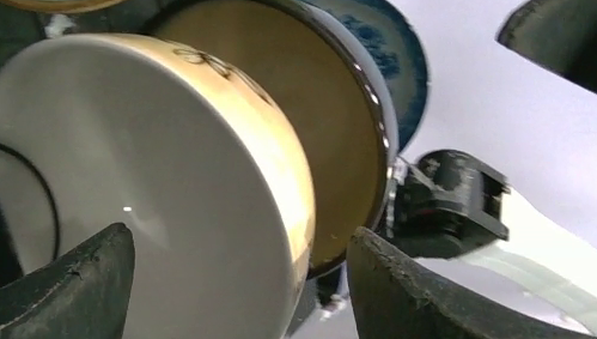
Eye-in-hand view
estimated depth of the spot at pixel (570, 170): 693 mm
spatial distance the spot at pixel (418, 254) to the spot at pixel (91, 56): 378 mm
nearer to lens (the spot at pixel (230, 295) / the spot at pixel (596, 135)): the spot at pixel (230, 295)
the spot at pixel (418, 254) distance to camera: 458 mm
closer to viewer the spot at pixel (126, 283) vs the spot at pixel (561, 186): the spot at pixel (126, 283)
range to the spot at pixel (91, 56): 130 mm
